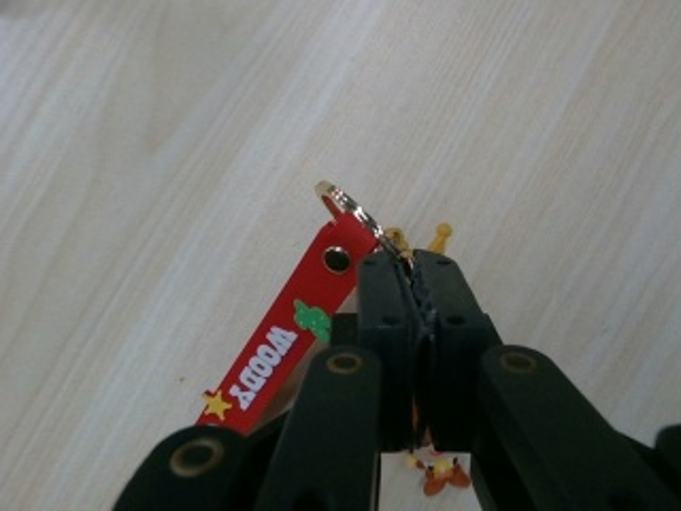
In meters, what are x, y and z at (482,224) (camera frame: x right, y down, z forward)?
(0.053, -0.012, 0.171)

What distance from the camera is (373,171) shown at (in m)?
0.177

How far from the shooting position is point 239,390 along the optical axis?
0.159 metres

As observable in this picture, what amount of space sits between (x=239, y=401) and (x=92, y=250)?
85mm

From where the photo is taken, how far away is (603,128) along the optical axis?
0.557ft

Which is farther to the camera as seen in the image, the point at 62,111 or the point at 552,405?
the point at 62,111

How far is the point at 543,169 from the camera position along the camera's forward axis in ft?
0.560

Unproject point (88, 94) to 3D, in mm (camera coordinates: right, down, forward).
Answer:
(-101, -65, 191)

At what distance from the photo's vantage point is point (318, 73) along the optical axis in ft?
0.598

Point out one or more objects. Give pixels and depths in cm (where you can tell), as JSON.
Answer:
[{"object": "small orange charm", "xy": [437, 475], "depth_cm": 16.4}, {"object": "keychain", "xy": [281, 345]}]

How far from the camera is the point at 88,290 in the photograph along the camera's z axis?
18.4 centimetres

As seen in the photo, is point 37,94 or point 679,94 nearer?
point 679,94

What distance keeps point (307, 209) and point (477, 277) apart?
0.069 m

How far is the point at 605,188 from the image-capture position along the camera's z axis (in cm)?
16.8

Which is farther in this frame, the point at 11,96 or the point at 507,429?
the point at 11,96

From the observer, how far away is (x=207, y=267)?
180 mm

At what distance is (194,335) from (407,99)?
12.2 centimetres

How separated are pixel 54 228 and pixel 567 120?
0.669ft
